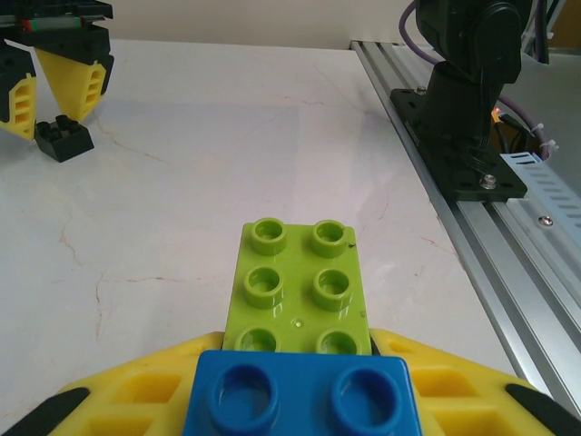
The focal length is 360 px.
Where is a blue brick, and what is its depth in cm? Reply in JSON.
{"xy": [300, 395], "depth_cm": 5.5}
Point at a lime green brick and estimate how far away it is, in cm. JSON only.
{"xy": [300, 291], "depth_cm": 8.2}
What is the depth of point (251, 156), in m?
0.314
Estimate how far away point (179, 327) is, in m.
0.190
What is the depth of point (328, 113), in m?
0.384
